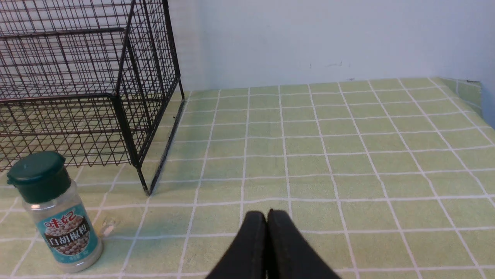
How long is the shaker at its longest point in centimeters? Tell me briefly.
10.6 cm or so.
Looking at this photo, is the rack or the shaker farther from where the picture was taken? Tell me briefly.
The rack, by depth.
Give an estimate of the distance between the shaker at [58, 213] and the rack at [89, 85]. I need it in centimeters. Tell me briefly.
Approximately 35.6 cm.
